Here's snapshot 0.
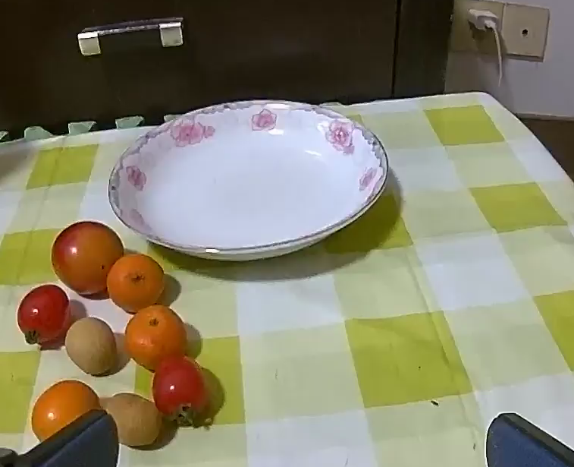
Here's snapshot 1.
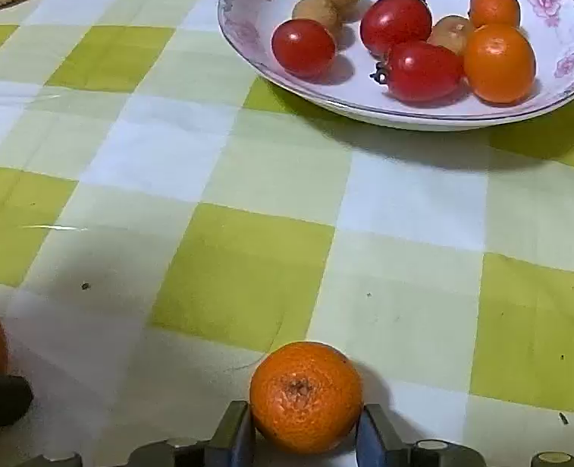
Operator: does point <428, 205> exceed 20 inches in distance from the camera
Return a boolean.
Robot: False
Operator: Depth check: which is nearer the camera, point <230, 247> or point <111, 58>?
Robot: Point <230, 247>.
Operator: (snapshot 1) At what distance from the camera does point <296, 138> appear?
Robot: 9.5 inches.
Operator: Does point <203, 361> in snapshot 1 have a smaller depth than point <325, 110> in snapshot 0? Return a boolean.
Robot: True
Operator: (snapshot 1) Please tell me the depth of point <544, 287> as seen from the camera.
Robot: 7.6 inches.
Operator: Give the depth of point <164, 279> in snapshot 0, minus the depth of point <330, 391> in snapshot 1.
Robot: 7.2 inches.
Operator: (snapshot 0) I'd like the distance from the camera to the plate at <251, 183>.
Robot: 15.7 inches.
